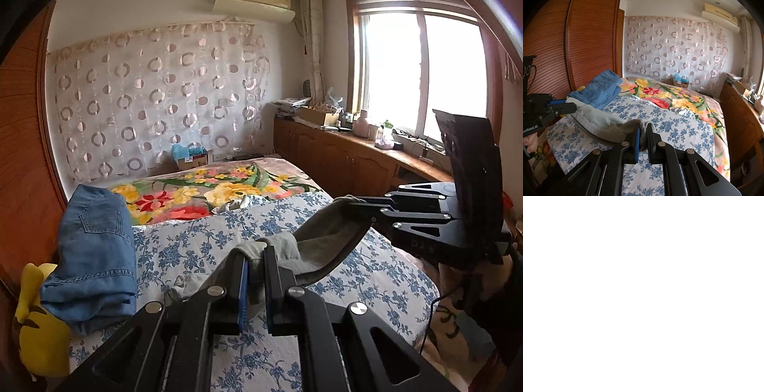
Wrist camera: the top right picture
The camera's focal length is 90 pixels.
[INFO] Euclidean distance the spot at x=718, y=66 to the bright flowered blanket at x=674, y=96 (feet): 5
[INFO] less depth (the spot at x=648, y=110 vs the spot at x=652, y=160): spot at x=652, y=160
[INFO] more remote of the bright flowered blanket at x=674, y=96 and the spot at x=642, y=24: spot at x=642, y=24
[INFO] the spot at x=672, y=93 depth from viewpoint (feet): 4
[INFO] est. distance the spot at x=672, y=93 to the spot at x=664, y=58 (feet): 4
[INFO] the spot at x=606, y=33 distance from lens (feet): 3
[INFO] camera range to the spot at x=718, y=66 (feet): 5
[INFO] the spot at x=664, y=58 z-depth (feet): 6
